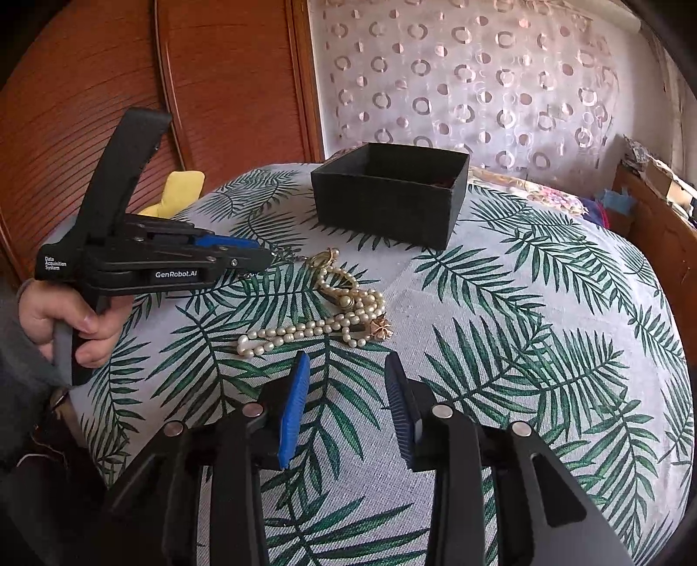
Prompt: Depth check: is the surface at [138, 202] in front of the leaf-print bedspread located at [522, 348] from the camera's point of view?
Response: no

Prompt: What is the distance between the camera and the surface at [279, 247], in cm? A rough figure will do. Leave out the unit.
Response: 24

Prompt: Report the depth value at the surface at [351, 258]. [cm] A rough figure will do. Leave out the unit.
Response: 22

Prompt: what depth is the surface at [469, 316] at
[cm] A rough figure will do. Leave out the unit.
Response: 16

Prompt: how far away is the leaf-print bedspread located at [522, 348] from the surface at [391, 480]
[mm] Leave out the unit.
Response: 110

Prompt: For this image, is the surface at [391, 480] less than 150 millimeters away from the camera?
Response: yes

